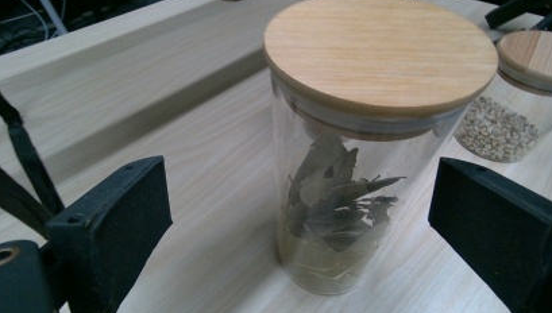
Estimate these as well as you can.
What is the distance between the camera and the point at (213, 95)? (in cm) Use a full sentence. In camera coordinates, the point at (213, 95) has a depth of 33 centimeters.
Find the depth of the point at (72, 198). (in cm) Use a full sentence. The point at (72, 198) has a depth from the camera of 24 centimeters.
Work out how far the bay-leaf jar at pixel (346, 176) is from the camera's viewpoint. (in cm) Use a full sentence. In camera coordinates, the bay-leaf jar at pixel (346, 176) has a depth of 10 centimeters.
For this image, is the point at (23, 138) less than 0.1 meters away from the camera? nope
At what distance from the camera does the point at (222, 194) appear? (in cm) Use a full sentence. The point at (222, 194) appears at a camera distance of 24 centimeters.
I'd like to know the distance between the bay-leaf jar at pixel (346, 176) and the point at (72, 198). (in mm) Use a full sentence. A string stretched from the bay-leaf jar at pixel (346, 176) to the point at (72, 198) would measure 243 millimeters.
